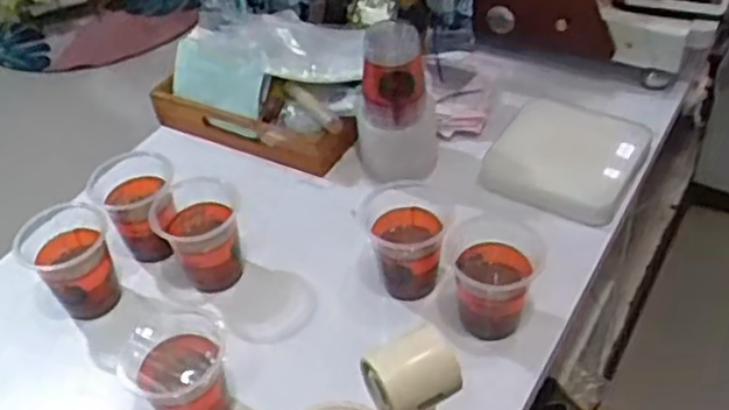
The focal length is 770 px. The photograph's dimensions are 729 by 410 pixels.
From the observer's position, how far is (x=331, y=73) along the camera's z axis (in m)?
0.950

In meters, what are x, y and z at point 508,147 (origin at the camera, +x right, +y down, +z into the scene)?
(0.166, -0.067, 0.894)

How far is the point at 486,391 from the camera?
713 millimetres

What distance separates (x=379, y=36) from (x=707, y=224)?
137.9 cm

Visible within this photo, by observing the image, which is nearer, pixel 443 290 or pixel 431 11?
pixel 443 290

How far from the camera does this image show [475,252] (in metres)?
0.751

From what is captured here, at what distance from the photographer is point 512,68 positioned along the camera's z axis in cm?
103.9

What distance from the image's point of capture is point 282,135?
0.907 m

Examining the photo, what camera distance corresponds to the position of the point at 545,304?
3.154ft

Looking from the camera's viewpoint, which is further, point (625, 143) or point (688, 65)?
point (688, 65)

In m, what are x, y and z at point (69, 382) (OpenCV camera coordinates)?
(-0.309, 0.186, 0.810)

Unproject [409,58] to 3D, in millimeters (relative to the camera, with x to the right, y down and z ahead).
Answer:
(47, -153, 810)

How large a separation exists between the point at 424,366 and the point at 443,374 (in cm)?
1.5

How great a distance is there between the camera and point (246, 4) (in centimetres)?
103.9

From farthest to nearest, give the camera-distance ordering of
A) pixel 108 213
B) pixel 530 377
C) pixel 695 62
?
pixel 695 62
pixel 108 213
pixel 530 377

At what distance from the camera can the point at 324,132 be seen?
35.32 inches

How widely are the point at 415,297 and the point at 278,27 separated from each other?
39.2cm

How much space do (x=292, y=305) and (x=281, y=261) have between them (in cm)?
6.7

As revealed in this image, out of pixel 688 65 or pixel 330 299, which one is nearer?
pixel 330 299

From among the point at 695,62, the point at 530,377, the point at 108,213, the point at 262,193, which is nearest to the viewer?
the point at 530,377

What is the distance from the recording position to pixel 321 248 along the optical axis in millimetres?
875

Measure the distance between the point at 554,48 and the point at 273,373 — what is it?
1.828 ft

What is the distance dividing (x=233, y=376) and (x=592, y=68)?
60.8 centimetres
